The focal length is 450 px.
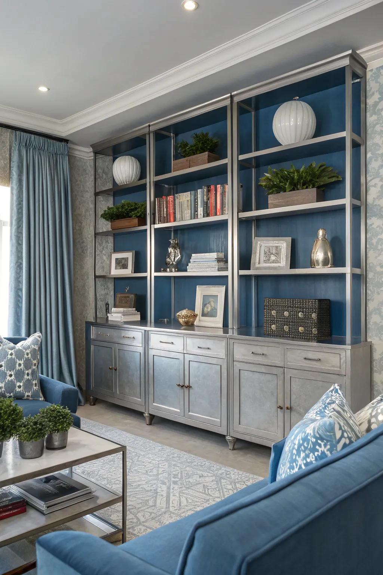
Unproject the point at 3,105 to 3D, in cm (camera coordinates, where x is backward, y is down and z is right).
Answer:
(-423, -171, -176)

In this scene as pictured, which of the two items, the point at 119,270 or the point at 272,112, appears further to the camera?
the point at 119,270

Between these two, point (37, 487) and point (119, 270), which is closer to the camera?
point (37, 487)

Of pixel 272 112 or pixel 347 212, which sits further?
pixel 272 112

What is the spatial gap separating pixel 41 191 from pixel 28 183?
14 centimetres

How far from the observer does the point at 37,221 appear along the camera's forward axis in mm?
4477

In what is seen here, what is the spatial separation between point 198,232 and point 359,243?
62.0 inches

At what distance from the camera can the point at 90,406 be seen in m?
4.59

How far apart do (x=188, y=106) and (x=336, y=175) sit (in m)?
1.62

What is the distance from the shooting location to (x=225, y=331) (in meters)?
3.50

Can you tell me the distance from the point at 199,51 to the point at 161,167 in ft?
4.57

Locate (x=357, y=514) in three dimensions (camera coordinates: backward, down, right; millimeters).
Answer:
(-913, 460, 337)

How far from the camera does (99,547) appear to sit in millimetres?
1001

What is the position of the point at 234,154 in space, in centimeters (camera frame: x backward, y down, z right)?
(-351, -104, 33)

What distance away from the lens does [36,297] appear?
445cm

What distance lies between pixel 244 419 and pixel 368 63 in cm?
261

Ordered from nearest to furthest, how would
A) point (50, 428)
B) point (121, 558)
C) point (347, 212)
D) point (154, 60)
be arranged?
point (121, 558), point (50, 428), point (347, 212), point (154, 60)

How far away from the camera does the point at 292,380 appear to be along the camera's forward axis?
2986 millimetres

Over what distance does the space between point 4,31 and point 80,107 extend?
1282 millimetres

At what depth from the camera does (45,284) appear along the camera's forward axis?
455 centimetres

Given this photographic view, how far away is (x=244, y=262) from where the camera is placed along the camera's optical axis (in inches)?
145

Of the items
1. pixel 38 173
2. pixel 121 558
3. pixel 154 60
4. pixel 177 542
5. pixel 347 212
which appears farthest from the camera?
pixel 38 173

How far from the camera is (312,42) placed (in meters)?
2.89
